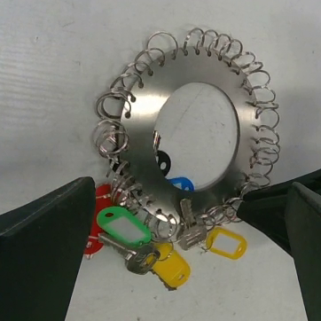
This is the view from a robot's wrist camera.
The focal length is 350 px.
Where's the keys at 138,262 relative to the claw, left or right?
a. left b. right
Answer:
a.
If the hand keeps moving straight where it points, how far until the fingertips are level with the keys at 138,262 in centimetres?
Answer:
1.4 centimeters
